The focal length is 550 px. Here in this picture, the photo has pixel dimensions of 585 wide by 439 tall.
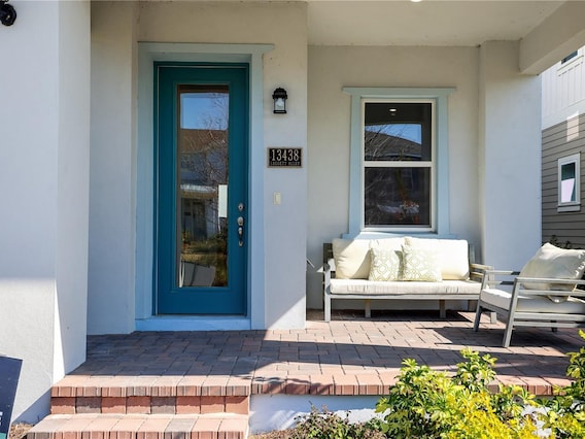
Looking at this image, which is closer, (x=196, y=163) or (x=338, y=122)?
(x=196, y=163)

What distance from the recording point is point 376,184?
6.44 m

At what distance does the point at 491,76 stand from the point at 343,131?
5.72ft

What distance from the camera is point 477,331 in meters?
5.01

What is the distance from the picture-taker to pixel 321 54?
6330mm

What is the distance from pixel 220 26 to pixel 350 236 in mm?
2638

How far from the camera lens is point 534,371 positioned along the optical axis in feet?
11.7

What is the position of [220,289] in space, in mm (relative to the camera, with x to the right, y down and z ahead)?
(-676, 658, 5255)

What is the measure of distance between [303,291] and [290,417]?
1.88 meters

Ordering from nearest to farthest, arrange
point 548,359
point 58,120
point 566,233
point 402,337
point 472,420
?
point 472,420 → point 58,120 → point 548,359 → point 402,337 → point 566,233

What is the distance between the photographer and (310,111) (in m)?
6.30

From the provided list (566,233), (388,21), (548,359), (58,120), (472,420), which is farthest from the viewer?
(566,233)

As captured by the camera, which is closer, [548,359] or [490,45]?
[548,359]

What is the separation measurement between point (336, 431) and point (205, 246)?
2895mm

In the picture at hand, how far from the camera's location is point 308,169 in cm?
630

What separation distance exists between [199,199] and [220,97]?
39.4 inches

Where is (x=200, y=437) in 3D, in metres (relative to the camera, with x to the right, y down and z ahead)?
(-0.48, 1.14, 2.92)

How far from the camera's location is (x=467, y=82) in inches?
248

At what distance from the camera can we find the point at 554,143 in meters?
9.06

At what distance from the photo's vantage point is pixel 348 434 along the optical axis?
2.70 metres

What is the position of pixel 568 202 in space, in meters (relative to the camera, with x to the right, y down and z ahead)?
(4.28, -0.26, 8.52)

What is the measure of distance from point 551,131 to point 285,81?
605cm

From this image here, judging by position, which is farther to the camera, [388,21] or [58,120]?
[388,21]
